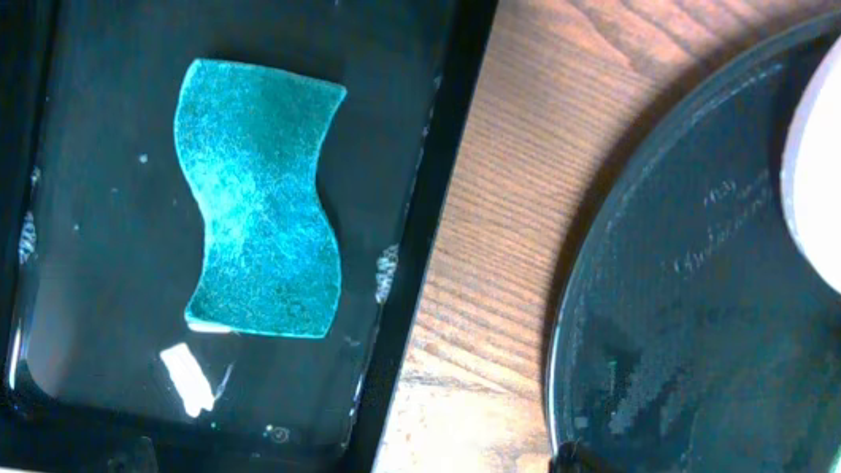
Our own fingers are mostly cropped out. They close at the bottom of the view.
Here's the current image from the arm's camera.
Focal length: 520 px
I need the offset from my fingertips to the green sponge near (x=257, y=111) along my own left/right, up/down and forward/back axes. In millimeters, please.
Left by 40 mm, up by 43 mm, forward by 154 mm.

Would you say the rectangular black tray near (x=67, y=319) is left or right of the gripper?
Left.

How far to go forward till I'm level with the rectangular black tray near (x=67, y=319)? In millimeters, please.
Approximately 144 mm.

